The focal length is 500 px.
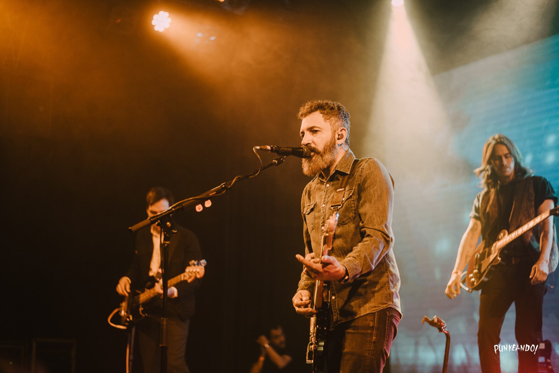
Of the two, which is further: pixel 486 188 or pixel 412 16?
pixel 412 16

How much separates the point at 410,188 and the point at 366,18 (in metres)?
2.33

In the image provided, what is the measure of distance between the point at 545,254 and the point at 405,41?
3.13m

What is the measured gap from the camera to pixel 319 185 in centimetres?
291

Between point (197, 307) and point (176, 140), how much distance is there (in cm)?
209

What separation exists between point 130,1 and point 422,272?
4547 mm

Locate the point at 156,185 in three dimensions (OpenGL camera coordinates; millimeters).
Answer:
(-1520, 12, -6132)

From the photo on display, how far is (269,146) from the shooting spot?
106 inches

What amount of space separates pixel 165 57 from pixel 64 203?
2.16 m

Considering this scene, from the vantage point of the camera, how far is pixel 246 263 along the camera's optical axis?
6.04 meters

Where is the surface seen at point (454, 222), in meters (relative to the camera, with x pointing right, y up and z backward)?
(1.90, -0.39, -5.39)

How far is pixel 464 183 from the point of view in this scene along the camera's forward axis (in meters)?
5.36

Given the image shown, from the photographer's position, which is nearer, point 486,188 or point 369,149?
point 486,188

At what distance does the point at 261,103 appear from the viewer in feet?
20.8

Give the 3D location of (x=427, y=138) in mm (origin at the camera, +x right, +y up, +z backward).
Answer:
(1722, 566, -5795)

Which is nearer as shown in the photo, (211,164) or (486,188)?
(486,188)

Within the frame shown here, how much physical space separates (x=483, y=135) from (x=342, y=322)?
11.8 ft

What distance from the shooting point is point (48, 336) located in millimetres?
5249

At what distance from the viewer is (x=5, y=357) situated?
190 inches

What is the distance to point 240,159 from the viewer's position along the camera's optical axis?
6.28m

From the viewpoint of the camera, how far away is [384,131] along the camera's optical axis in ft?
20.3
